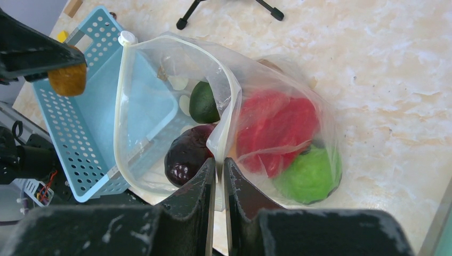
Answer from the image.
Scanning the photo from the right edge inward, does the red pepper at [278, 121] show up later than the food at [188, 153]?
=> no
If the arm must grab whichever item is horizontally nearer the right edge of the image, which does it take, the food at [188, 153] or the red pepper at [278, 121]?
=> the red pepper
